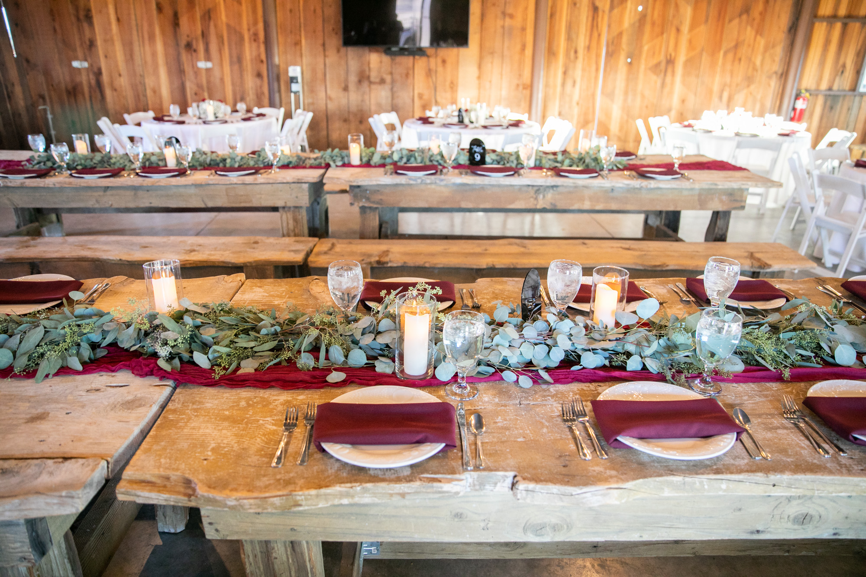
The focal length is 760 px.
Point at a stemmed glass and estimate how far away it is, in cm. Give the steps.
Position in the image: (463, 349)
Opposite edges: (461, 399), (464, 310)
Apparent span = √((464 − 461)² + (399 − 310)²) = 89 px
Real span ≈ 17.1 cm
Distance = focal length × real span / apparent span = 760 × 17.1 / 89 = 146.0 cm
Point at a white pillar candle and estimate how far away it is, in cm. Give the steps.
Position in the image: (415, 343)
Opposite edges: (415, 374), (416, 314)
Apparent span = √((416 − 415)² + (374 − 314)²) = 60 px
Real span ≈ 12.1 cm
Distance = focal length × real span / apparent span = 760 × 12.1 / 60 = 153.3 cm
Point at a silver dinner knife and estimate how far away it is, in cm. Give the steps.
Position in the image: (463, 436)
Opposite edges: (459, 403), (467, 469)
Apparent span = √((467 − 459)² + (469 − 403)²) = 66 px
Real span ≈ 12.0 cm
Distance = focal length × real span / apparent span = 760 × 12.0 / 66 = 138.2 cm
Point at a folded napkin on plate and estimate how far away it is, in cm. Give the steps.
Position in the image: (661, 419)
Opposite edges: (596, 419), (732, 419)
Apparent span = 732 − 596 = 136 px
Real span ≈ 24.8 cm
Distance = focal length × real span / apparent span = 760 × 24.8 / 136 = 138.6 cm
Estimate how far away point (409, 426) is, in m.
1.344
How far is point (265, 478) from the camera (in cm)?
126.1
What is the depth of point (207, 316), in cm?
170.5
